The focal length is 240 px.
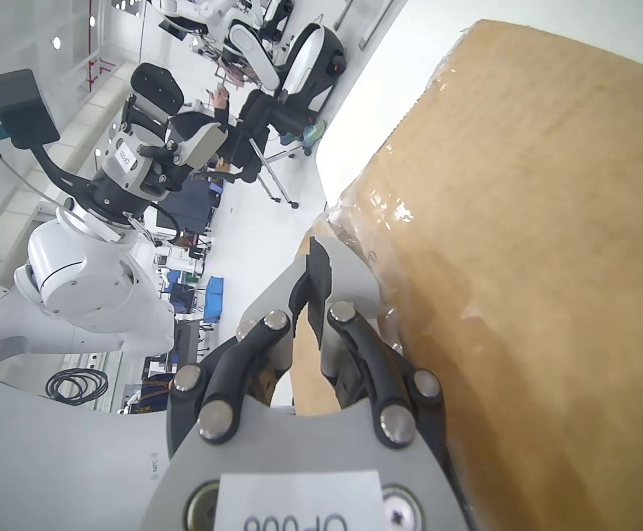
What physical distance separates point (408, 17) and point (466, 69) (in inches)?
17.19

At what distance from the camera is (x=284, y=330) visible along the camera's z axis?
8.3 cm

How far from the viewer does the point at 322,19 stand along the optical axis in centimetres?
205.0

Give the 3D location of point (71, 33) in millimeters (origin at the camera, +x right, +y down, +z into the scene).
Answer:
(-4680, -4434, 4089)

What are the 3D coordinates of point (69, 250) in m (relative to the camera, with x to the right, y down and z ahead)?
(-0.253, -0.009, 0.242)

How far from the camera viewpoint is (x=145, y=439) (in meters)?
0.376

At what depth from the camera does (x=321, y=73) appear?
5.109ft

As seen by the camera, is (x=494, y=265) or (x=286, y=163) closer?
(x=494, y=265)

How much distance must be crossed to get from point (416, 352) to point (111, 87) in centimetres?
773.9

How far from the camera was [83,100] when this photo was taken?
195.52 inches

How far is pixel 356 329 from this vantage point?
80 mm

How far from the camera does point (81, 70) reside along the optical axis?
4.687 m

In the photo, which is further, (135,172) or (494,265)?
(135,172)

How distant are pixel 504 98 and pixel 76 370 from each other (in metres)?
0.853

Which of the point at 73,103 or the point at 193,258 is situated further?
the point at 73,103

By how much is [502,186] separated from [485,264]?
0.088ft

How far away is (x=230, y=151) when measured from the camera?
163.0 centimetres
